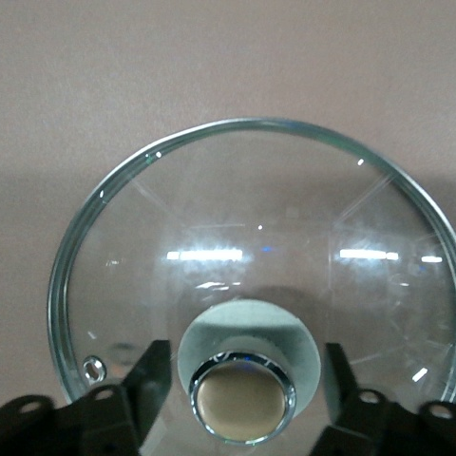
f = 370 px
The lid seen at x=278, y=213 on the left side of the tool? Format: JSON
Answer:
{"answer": false}
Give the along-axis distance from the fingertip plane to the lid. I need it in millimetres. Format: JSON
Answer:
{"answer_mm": 40}
